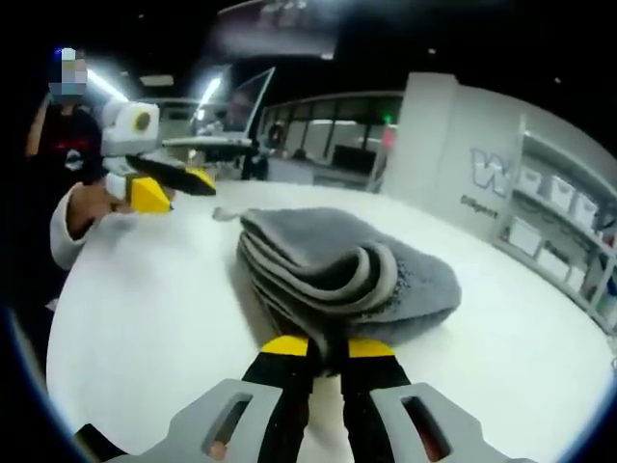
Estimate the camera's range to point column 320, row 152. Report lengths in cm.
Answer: Maybe 425.9 centimeters.
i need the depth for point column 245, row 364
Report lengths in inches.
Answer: Around 4.5 inches.
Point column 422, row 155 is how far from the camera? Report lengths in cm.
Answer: About 236.3 centimeters from the camera.
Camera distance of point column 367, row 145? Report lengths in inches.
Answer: Roughly 137.9 inches from the viewpoint.
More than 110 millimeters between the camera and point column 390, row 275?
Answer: No.
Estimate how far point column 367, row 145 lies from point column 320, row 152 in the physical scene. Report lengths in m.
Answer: My estimate is 1.175 meters.
